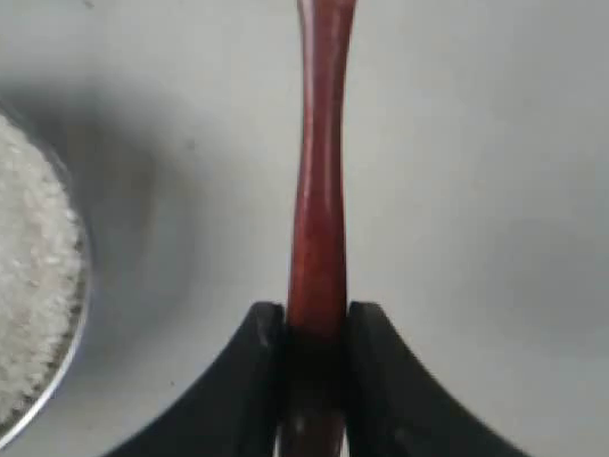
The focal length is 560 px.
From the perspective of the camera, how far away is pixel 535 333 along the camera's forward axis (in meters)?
0.349

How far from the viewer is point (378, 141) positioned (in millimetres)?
279

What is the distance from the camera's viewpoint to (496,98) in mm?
301

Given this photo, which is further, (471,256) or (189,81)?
(471,256)

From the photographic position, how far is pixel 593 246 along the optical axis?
35.3 centimetres

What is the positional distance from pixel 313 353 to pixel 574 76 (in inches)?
11.30

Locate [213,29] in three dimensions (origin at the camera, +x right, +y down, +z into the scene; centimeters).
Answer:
(-3.9, -8.5, 23.7)

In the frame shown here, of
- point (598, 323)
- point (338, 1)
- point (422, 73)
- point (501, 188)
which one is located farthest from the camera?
point (598, 323)

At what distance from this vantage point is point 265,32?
246mm

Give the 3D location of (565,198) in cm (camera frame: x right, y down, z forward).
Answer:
(15.7, -1.8, 33.6)

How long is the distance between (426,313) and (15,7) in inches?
9.51

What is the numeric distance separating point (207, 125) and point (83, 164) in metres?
0.053

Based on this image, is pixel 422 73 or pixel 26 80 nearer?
pixel 26 80

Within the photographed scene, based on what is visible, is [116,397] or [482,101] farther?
[482,101]

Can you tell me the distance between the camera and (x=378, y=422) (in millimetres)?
78

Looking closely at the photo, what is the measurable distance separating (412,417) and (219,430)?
25mm

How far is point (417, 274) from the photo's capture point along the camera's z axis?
30.6 centimetres

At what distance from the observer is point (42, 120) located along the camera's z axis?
221 millimetres

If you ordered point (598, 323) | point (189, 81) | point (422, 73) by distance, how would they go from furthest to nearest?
1. point (598, 323)
2. point (422, 73)
3. point (189, 81)

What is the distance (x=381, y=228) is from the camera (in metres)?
0.291

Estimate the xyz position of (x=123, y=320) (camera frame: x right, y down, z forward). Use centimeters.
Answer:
(-7.9, 4.0, 25.1)

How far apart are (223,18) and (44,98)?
79 millimetres

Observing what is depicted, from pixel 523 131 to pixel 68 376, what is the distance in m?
0.261
